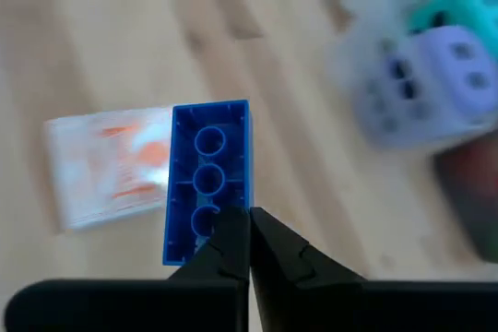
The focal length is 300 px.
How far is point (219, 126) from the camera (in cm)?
12.9
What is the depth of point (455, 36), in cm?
24.6
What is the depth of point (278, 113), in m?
0.27
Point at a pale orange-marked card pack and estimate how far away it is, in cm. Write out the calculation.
Pixel: (108, 146)
Edges: (107, 112), (122, 217)
Size in pixels = sqrt((122 - 107)^2 + (217 - 112)^2) = 106 px
True size: about 6.7 cm
Distance from the camera = focal length * true size / size in pixels = 300 * 6.7 / 106 = 19.0 cm
